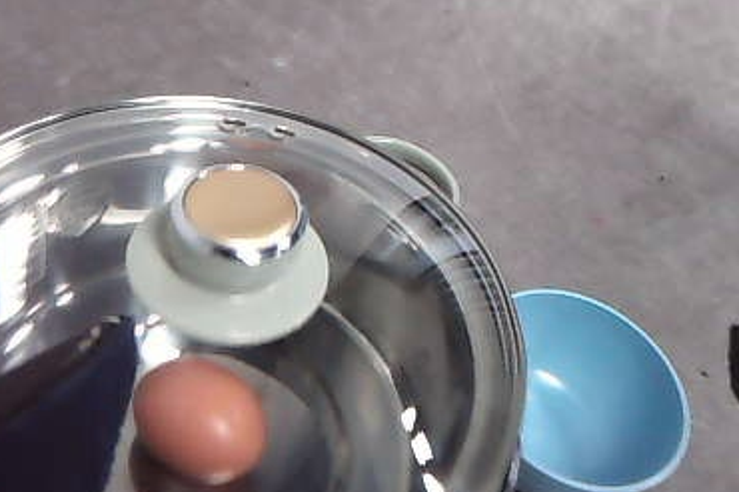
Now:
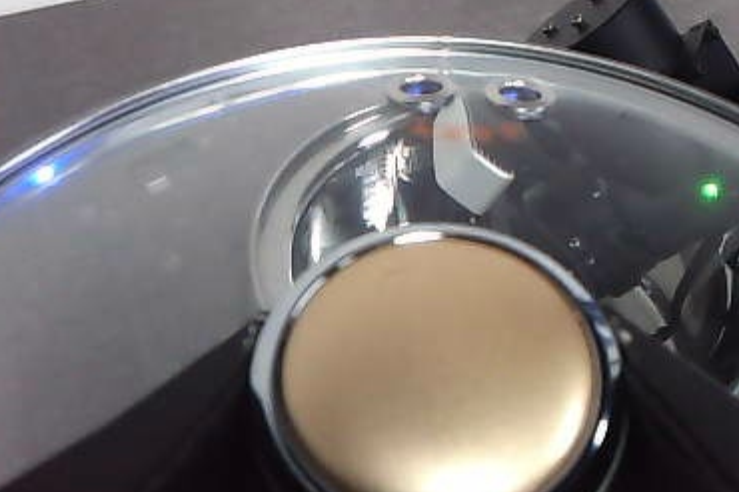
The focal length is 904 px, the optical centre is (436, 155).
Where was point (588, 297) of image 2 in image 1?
moved
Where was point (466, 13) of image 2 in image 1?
[112, 0]
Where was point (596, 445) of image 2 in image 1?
moved
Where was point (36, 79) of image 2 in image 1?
out of view
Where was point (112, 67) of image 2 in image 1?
out of view
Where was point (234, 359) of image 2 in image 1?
on the gripper
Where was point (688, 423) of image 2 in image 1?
on the gripper
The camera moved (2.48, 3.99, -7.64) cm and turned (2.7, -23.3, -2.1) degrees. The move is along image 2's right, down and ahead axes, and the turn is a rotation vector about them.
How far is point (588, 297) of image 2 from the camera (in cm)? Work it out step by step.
In image 1: it moved, so can't triangulate
Estimated depth ≈ 11.0 cm
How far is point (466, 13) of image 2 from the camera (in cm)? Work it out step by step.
In image 1: (112, 0)
Lens distortion: small
With the camera's turn undone = (112, 0) rotated by (-2.7, 23.3, 2.1) degrees = (498, 47)
Parallax in y = 47 - 13 = 34 px
Pixels from centre = 47 - 155 = -108 px
Depth = (focal length × move down - pixels from centre × move ahead) / parallax = (904 × 3.99 - (-108) × (-7.64)) / 34 = (3606.96 - 825.12) / 34 = 2781.84 / 34 = 81.8 cm
